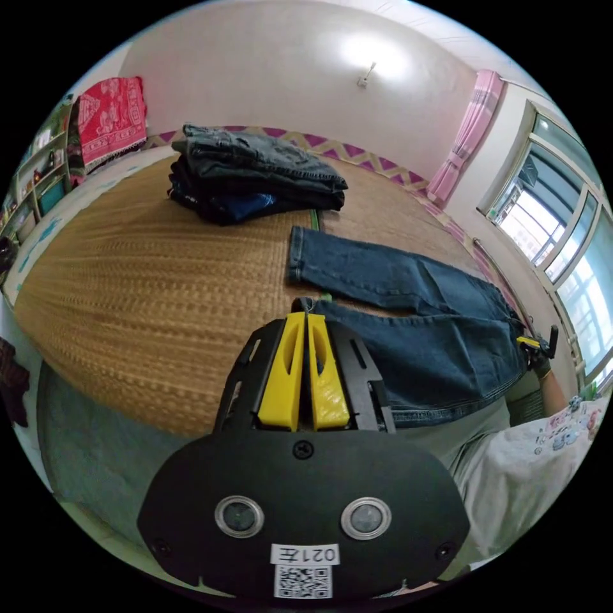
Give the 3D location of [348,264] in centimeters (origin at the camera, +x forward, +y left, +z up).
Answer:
(32.3, -7.1, 9.0)

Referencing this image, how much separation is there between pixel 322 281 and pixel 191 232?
10.26 inches

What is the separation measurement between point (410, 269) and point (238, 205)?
1.301 feet

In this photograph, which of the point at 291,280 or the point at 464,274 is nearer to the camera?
the point at 291,280

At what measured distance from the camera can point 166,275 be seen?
0.214 metres

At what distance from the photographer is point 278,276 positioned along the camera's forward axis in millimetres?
264

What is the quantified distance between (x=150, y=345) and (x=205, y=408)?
10.2cm

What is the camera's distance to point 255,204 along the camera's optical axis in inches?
11.96

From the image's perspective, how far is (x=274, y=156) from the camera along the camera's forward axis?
27.6cm

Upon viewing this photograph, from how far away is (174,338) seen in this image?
173 mm

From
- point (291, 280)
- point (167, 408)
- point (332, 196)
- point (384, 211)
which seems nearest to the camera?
point (167, 408)

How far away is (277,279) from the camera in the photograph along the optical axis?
261mm

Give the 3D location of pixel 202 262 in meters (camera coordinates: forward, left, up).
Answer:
(0.244, 0.167, 0.078)

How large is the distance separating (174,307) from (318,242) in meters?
0.264

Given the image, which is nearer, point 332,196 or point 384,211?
point 332,196

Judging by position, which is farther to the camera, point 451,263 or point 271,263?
point 451,263

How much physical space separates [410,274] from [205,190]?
0.449m

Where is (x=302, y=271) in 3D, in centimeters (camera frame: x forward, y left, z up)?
(26.6, 1.2, 6.1)

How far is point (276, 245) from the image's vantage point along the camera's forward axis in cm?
30.6

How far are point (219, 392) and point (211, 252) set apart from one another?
217mm

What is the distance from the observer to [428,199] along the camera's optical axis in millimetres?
1572

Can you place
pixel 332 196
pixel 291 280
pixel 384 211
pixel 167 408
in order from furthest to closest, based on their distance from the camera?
pixel 384 211
pixel 332 196
pixel 291 280
pixel 167 408

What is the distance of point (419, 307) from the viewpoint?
31.4cm
